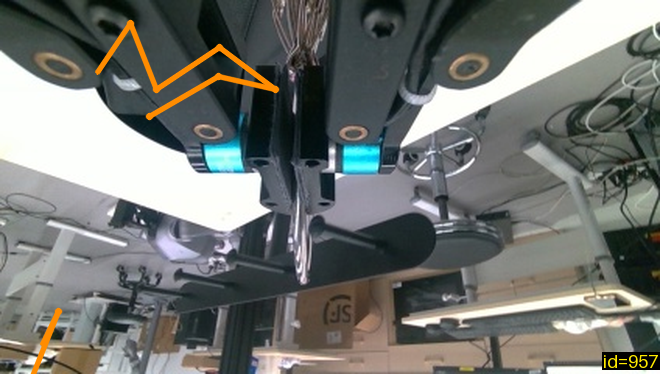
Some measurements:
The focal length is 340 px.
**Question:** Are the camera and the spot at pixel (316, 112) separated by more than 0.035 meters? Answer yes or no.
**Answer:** Yes

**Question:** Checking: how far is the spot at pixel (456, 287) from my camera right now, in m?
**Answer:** The spot at pixel (456, 287) is at a depth of 2.46 meters.

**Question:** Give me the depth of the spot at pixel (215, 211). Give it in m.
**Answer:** The camera sees the spot at pixel (215, 211) at a depth of 0.57 meters.

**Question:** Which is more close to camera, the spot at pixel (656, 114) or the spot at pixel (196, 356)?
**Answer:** Between the spot at pixel (656, 114) and the spot at pixel (196, 356), the one that comes first in depth is the spot at pixel (656, 114).

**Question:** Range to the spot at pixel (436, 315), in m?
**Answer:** From the lens, the spot at pixel (436, 315) is about 1.33 meters away.

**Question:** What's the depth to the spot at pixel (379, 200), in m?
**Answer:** The range from the camera to the spot at pixel (379, 200) is 1.82 meters.

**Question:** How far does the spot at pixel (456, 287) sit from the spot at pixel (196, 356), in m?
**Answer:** The direct distance between the spot at pixel (196, 356) and the spot at pixel (456, 287) works out to 1.87 meters.

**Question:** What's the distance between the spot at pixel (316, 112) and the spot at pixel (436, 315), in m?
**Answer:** From the spot at pixel (316, 112) to the spot at pixel (436, 315) it is 1.42 meters.

